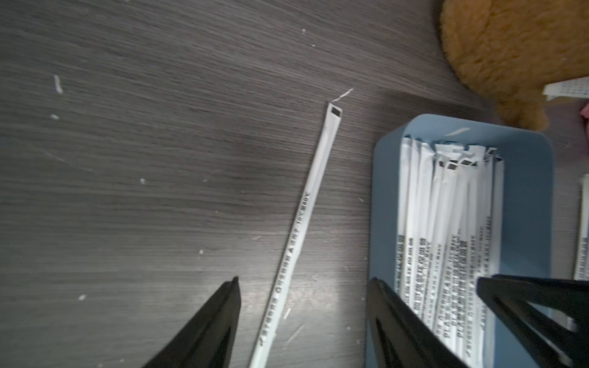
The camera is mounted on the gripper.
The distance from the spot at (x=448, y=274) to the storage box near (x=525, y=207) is 10.8 cm.
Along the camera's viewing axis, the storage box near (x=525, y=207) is 21.0 cm out.
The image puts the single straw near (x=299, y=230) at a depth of 16.4 cm.
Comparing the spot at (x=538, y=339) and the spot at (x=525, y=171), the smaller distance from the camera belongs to the spot at (x=538, y=339).
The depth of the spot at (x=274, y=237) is 15.9 cm.
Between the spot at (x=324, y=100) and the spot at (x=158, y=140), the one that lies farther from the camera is the spot at (x=324, y=100).
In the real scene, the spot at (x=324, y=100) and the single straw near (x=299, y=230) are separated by 10.2 cm, point to point.
